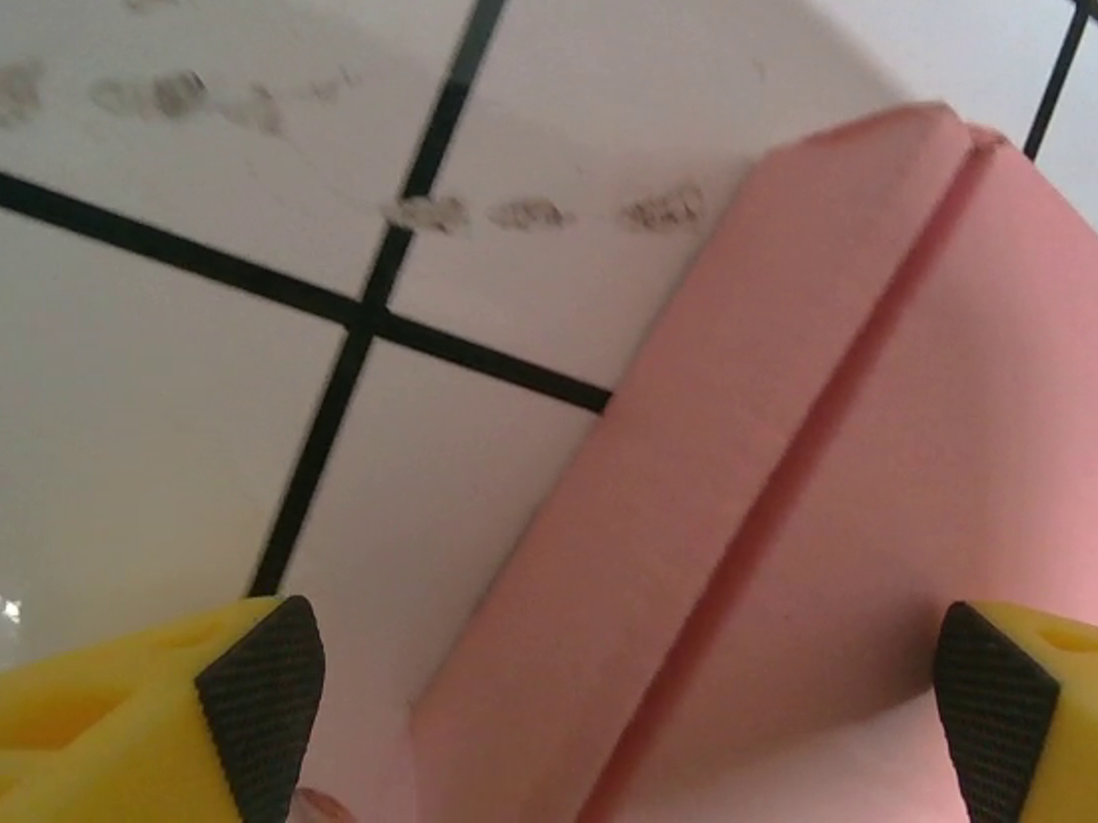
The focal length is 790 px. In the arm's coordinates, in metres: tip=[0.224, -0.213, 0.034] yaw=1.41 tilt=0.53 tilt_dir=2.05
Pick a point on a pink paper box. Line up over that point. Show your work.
Pink paper box: at (907, 398)
Going straight down, the gripper lands at: (629, 635)
Gap right in the image ≈ 0.030 m
Gap up in the image ≈ 0.028 m
Image right, in the arm's axes = (cos(yaw), sin(yaw)) = (cos(1.41), sin(1.41)) = (0.160, 0.987)
Image up, in the arm's axes = (-sin(yaw), cos(yaw)) = (-0.987, 0.160)
Move = gap right × image right + gap up × image up = 0.030 × (0.160, 0.987) + 0.028 × (-0.987, 0.160) = (-0.023, 0.034) m
Target = tip + move = (0.224, -0.213) + (-0.023, 0.034) = (0.201, -0.179) m
Length of the move = √((-0.023)² + 0.034²) = 0.041 m
Lined up already (within 0.02 m)? 0.041 ≥ 0.02, so no
